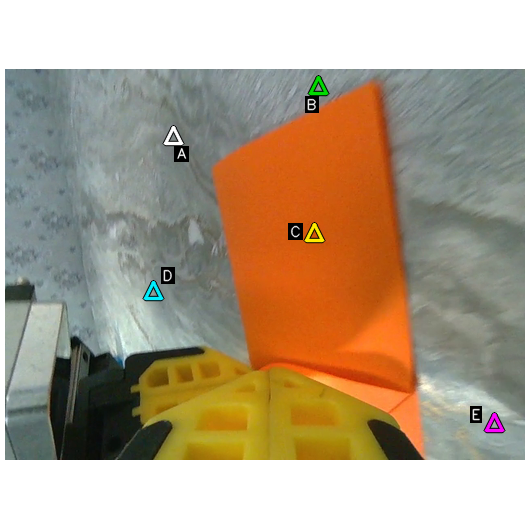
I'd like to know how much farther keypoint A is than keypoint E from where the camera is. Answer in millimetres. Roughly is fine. 125mm
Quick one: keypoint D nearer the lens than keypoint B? no
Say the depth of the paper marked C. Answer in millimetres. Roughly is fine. 125mm
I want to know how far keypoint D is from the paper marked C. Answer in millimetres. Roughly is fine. 221mm
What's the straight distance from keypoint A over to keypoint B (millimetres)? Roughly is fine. 129mm
